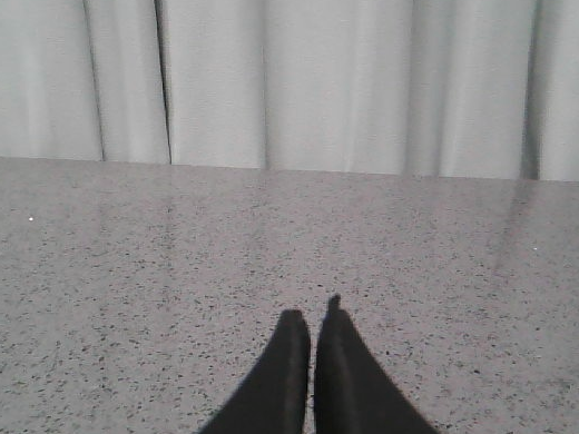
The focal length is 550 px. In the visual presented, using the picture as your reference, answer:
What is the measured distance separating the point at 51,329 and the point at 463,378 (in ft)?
0.728

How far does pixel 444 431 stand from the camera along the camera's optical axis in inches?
9.59

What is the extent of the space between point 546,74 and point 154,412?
0.541 meters

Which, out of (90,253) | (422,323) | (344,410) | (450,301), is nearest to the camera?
(344,410)

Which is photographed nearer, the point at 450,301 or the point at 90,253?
the point at 450,301

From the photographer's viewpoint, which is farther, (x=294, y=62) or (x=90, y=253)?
(x=294, y=62)

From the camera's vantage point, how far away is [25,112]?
0.617 m

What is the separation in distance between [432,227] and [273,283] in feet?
0.565

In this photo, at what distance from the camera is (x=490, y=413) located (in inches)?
10.01

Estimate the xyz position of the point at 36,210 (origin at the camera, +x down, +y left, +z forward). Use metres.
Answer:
(-0.006, 0.215, 0.482)

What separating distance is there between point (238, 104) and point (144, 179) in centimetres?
12.8

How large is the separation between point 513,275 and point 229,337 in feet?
0.688

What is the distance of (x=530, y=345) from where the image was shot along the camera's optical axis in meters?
0.306

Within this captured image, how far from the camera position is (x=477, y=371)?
0.283m

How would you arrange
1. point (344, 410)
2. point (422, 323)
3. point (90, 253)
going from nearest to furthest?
1. point (344, 410)
2. point (422, 323)
3. point (90, 253)

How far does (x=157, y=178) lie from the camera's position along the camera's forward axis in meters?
0.573

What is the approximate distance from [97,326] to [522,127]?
1.653 ft

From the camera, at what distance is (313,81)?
1.978 ft

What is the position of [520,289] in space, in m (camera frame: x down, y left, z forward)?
(0.049, -0.156, 0.368)

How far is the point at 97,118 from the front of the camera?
2.020 ft

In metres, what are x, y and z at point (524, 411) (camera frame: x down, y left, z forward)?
(0.090, -0.109, 0.256)

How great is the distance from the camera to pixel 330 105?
0.606 m

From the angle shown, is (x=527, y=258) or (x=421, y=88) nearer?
(x=527, y=258)
